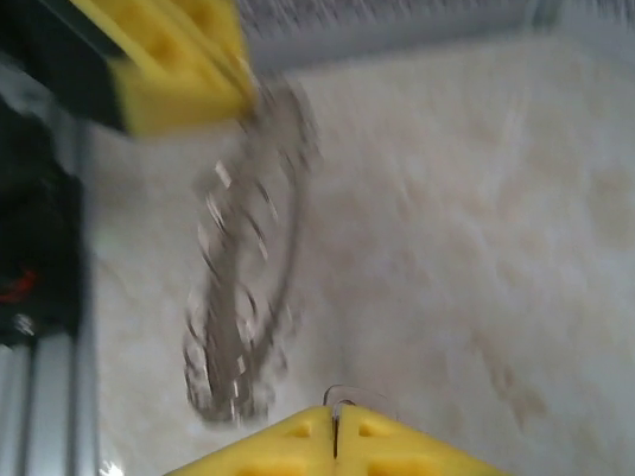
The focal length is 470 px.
Seen from the camera, of the surface at [467, 83] and the surface at [594, 381] the further one is the surface at [467, 83].
Comparing the surface at [524, 258] and the surface at [629, 63], the more distant object is the surface at [629, 63].
The surface at [508, 278] sits 15.3 inches from the camera.
The distance between the lens and the surface at [20, 365] is 13.6 inches.
The estimated depth of the surface at [405, 319] from the camera is 14.3 inches.
The vector from the surface at [20, 365] to the surface at [629, 63] has a length of 31.9 inches.
